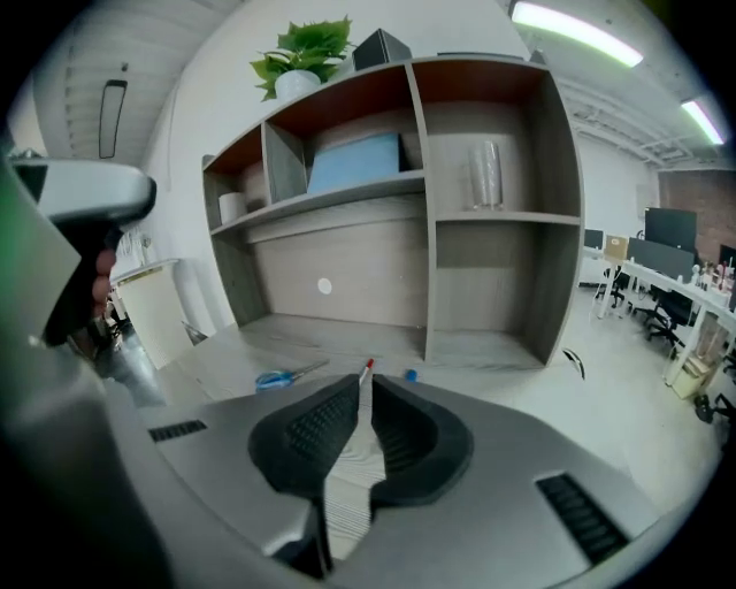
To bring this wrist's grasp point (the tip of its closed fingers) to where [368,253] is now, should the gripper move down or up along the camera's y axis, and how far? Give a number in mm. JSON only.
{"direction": "up", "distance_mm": 147}

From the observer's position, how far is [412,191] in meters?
0.307

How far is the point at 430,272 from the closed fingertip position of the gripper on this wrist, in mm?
207

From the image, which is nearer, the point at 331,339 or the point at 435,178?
the point at 435,178

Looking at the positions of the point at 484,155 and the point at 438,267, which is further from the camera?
the point at 438,267

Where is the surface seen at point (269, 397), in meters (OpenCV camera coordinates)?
(-0.042, 0.047, 0.064)

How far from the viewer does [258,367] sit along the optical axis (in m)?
0.345

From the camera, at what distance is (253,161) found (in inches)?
16.52

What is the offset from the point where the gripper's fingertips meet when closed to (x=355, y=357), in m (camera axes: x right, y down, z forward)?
(-0.015, 0.092, 0.259)

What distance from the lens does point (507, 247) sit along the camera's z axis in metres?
0.310

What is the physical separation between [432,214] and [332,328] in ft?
1.287

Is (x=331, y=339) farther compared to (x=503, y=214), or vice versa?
(x=331, y=339)

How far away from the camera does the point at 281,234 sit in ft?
1.568

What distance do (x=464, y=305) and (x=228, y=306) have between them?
3.471 ft

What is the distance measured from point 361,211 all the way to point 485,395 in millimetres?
438

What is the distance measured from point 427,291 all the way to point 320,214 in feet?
1.083

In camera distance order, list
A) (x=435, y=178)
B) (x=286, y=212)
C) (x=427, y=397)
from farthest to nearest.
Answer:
(x=286, y=212) → (x=435, y=178) → (x=427, y=397)

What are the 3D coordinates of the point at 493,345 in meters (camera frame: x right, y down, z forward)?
(0.290, 0.124, 0.331)

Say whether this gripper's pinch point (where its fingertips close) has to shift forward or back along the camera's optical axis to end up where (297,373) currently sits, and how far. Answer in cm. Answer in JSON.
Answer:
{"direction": "forward", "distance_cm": 22.1}

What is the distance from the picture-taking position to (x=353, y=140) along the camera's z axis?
0.332 m

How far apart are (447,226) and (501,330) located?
0.297 metres

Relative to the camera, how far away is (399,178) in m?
0.230

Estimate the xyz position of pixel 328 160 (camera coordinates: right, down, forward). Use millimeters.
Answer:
(-87, -304, 343)

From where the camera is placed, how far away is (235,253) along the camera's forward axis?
51.0cm

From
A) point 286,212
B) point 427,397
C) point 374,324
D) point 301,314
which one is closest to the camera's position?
point 427,397

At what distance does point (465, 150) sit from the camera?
0.272 meters

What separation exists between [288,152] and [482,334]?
651 millimetres
